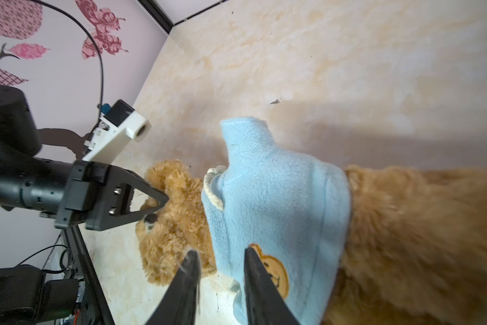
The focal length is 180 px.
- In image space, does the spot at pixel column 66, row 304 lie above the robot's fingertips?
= no
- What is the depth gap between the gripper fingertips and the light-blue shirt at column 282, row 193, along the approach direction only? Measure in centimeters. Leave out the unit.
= 3.2
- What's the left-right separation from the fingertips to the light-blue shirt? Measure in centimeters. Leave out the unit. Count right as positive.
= +4.2
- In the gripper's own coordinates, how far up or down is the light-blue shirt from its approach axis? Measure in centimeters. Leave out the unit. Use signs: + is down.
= -1.4
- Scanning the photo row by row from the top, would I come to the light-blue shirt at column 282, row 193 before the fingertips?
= yes
